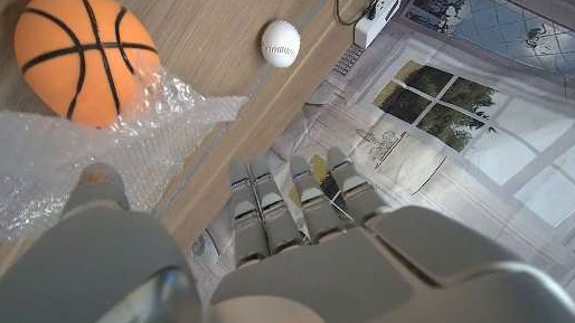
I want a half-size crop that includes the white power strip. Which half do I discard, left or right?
Left.
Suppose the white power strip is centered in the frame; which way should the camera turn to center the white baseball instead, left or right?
Left.
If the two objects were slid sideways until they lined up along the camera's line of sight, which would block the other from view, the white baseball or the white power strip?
The white baseball.
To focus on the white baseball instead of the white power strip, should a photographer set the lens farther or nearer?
Nearer.
